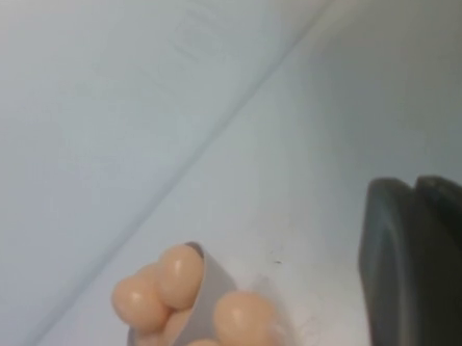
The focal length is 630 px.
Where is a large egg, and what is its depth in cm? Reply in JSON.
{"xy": [138, 307], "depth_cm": 53.7}
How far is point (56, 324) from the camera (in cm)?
95.7
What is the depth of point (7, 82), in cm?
76.2
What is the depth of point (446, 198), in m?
0.103
